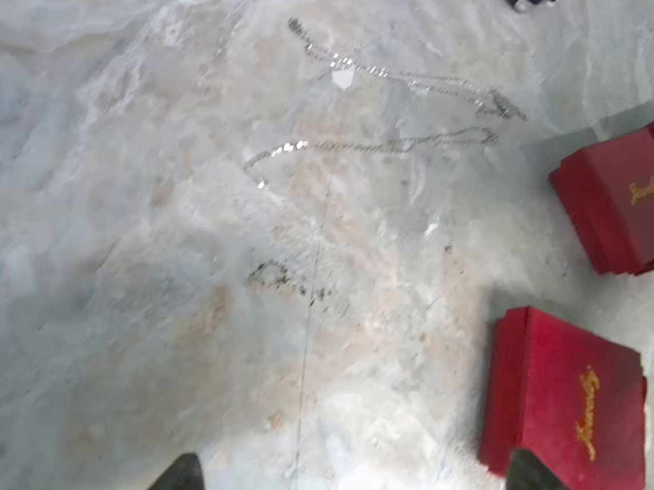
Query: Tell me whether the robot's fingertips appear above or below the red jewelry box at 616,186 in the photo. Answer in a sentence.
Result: In the photo, the robot's fingertips are below the red jewelry box at 616,186.
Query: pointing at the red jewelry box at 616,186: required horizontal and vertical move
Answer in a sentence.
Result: That's 18.2 centimeters to the right and 0.1 centimeters up.
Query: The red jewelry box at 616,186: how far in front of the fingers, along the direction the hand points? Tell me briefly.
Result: 19.4 centimeters ahead.
